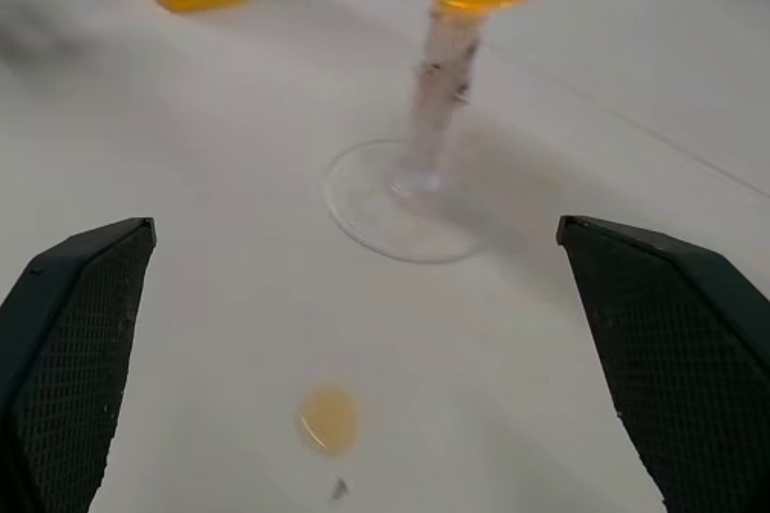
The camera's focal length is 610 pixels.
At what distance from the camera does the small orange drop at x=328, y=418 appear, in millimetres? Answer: 175 millimetres
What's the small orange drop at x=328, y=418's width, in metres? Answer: 0.017 metres
